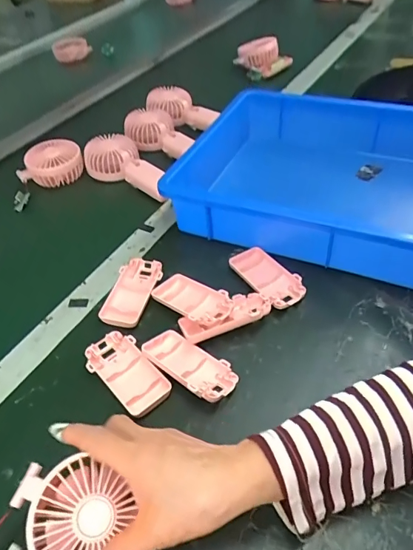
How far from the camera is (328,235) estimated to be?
45.1 cm

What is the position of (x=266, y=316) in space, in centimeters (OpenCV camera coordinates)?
(6.4, 4.4, 45.4)

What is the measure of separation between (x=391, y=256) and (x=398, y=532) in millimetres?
246

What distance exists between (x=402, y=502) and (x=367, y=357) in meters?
0.131

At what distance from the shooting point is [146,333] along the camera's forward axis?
0.468 m

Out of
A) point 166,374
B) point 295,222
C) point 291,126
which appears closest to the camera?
point 166,374

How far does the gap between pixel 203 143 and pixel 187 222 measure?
296 mm

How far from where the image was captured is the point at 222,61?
37.94 inches

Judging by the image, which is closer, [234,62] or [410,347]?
[410,347]

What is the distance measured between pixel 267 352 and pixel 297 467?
0.160m

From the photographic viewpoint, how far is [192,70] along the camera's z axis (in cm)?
107.3

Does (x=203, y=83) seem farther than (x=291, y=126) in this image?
Yes

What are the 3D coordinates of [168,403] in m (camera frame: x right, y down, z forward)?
(-0.035, 0.120, 0.398)

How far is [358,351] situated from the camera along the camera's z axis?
425mm

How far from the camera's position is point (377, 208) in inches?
26.82

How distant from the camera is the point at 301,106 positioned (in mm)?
672

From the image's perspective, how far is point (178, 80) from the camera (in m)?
1.142

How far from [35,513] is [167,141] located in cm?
58.7

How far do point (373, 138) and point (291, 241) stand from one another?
0.847 feet

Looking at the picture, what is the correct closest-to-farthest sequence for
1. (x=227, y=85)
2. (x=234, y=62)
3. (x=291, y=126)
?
(x=291, y=126)
(x=234, y=62)
(x=227, y=85)

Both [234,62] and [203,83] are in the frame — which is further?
[203,83]

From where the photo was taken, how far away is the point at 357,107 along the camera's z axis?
24.13 inches

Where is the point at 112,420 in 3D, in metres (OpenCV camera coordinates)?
(-0.074, 0.114, 0.337)
